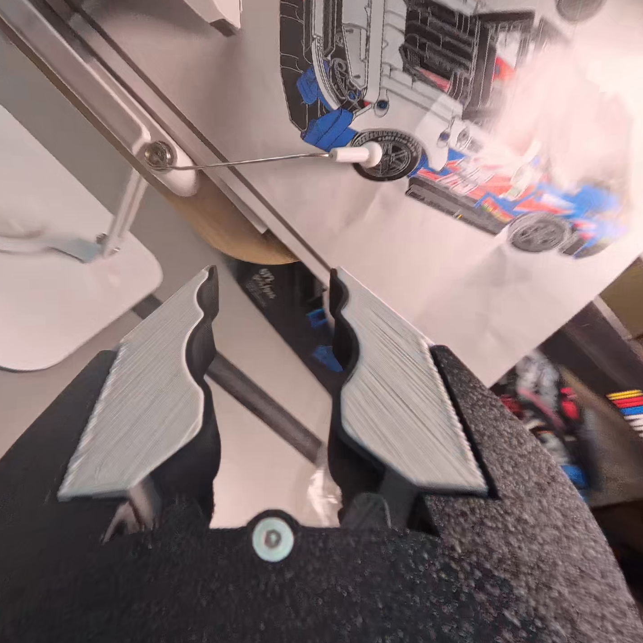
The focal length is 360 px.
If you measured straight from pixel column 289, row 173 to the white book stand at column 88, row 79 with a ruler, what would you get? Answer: 83 mm
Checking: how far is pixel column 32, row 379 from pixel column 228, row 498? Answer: 156 mm
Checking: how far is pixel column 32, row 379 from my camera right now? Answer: 202 mm
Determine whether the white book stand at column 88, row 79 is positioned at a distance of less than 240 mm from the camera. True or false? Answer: true
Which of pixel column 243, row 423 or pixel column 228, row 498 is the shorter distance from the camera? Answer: pixel column 228, row 498
